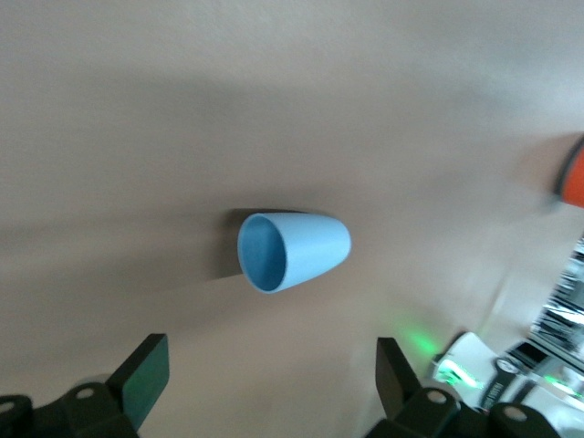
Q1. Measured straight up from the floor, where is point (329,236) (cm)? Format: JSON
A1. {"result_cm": 6}

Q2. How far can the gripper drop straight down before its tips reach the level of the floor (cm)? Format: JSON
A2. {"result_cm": 19}

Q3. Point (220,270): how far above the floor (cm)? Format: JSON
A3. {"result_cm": 0}

